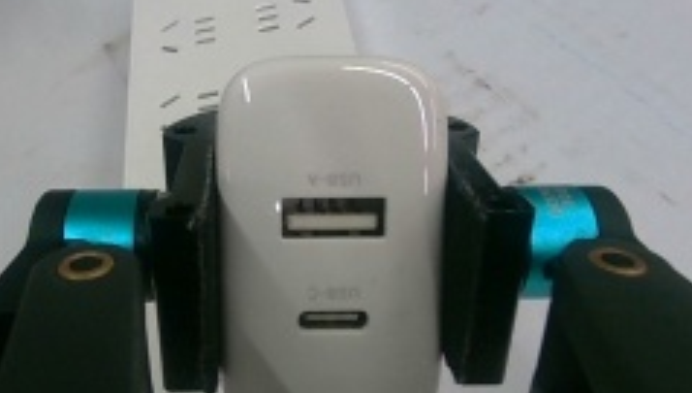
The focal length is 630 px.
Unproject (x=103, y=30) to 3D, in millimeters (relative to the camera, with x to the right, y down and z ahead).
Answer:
(-119, -81, 296)

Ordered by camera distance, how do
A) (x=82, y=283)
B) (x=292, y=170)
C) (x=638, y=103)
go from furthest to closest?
(x=638, y=103), (x=292, y=170), (x=82, y=283)

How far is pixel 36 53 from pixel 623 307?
294 mm

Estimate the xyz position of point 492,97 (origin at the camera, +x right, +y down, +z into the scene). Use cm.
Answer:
(5.6, -3.8, 25.4)

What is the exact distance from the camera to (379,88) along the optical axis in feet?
0.31

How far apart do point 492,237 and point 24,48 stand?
28.3 cm

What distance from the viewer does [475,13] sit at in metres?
0.28

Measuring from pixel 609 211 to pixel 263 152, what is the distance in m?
0.05

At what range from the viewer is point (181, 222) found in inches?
3.14

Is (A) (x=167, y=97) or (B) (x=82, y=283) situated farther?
(A) (x=167, y=97)

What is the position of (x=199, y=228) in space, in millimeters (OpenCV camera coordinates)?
(-19, 4, 81)

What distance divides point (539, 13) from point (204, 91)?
5.86 inches

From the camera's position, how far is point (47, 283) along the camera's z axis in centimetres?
6.8

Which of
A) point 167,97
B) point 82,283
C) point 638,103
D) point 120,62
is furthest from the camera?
point 120,62

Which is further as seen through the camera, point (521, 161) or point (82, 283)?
point (521, 161)

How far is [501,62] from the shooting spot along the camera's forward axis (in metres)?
0.27

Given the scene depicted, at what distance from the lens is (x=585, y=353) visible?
72 mm

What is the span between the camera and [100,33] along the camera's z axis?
294mm

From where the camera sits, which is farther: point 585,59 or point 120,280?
point 585,59

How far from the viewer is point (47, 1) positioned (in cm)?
31.3

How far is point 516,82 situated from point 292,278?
187 millimetres

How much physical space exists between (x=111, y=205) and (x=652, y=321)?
0.07 m

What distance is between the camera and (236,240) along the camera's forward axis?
3.73 inches
